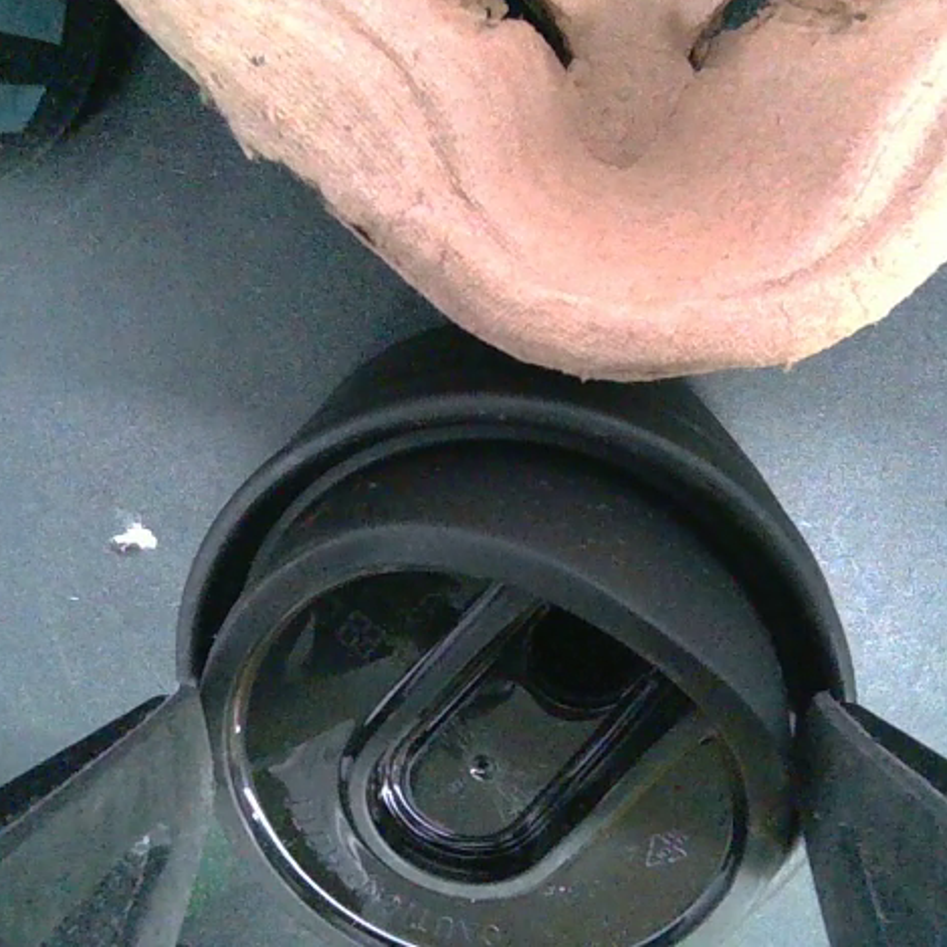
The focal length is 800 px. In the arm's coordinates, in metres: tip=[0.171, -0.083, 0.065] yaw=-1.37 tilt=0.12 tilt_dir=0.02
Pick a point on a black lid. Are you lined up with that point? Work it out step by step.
Black lid: at (499, 784)
Where the gripper would land: (505, 725)
Gap right in the picture ~ -0.001 m
Gap up in the picture ~ -0.009 m
Picture right, in the arm's axes = (cos(yaw), sin(yaw)) = (cos(-1.37), sin(-1.37)) = (0.199, -0.980)
Picture up, in the arm's axes = (-sin(yaw), cos(yaw)) = (0.980, 0.199)
Move = gap right * picture right + gap up * picture up = -0.001 * (0.199, -0.980) + (-0.009) * (0.980, 0.199) = (-0.009, -0.001) m
New position = tip + move = (0.171, -0.083) + (-0.009, -0.001) = (0.162, -0.084) m
Length of the move = sqrt((-0.009)**2 + (-0.001)**2) = 0.009 m
Lined up (within 0.02 m)? 0.009 < 0.02, so yes
